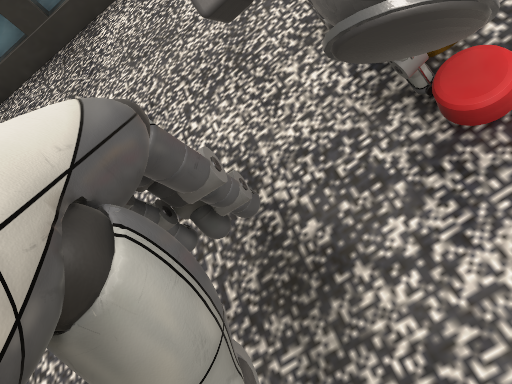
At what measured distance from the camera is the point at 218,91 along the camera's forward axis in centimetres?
47.7

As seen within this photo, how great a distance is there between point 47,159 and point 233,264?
27.2 centimetres

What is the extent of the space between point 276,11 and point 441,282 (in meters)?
0.344

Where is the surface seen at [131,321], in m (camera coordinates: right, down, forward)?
(-0.022, 0.023, 0.084)

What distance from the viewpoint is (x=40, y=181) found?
80mm

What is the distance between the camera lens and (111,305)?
0.082 m

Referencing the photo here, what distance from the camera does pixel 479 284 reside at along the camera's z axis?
0.814 feet

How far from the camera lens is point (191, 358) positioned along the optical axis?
93mm

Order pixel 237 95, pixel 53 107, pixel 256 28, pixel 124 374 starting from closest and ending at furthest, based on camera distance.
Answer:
pixel 124 374 → pixel 53 107 → pixel 237 95 → pixel 256 28

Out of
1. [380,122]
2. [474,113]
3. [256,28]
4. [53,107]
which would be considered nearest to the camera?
[53,107]

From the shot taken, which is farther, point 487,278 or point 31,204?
point 487,278

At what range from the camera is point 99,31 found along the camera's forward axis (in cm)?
75.3

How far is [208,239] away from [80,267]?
0.983ft

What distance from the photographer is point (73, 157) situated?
0.092 m

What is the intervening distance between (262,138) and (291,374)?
0.199 metres

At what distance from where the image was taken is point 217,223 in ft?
0.730

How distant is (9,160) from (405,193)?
0.260 meters

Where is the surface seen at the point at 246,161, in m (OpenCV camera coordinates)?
(-0.008, -0.026, 0.400)

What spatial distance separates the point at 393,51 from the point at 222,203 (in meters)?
0.091

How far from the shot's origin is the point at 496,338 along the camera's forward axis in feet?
0.759

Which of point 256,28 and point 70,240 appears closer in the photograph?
point 70,240

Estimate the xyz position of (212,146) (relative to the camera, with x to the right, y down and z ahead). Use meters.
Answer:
(-0.041, -0.043, 0.437)

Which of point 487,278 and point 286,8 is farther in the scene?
point 286,8
